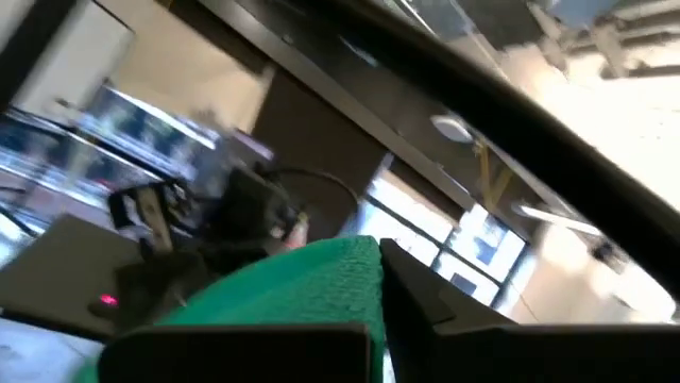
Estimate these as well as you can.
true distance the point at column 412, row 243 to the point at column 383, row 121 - 155 cm
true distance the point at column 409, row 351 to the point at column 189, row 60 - 336 cm
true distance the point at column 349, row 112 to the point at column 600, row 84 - 213 cm
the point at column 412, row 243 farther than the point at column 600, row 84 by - 222 cm
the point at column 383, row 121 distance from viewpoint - 371 cm
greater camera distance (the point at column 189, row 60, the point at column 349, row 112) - The point at column 349, row 112
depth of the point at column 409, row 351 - 7 cm
